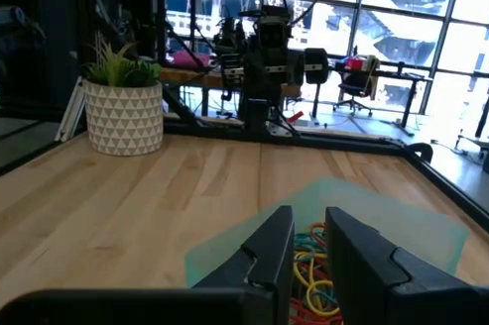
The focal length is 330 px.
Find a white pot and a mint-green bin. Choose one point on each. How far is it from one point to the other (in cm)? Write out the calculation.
White pot: at (125, 130), depth ≈ 56.2 cm
Mint-green bin: at (421, 230), depth ≈ 39.0 cm
Gap across the image ≈ 46.5 cm
Depth gap = 56.2 - 39.0 = 17.2 cm
Straight-line distance = √(gap across the image² + depth gap²) = √(46.5² + 17.2²) = 49.6 cm
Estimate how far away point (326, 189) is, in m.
0.430
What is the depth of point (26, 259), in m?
0.319
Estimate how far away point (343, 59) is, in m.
4.074
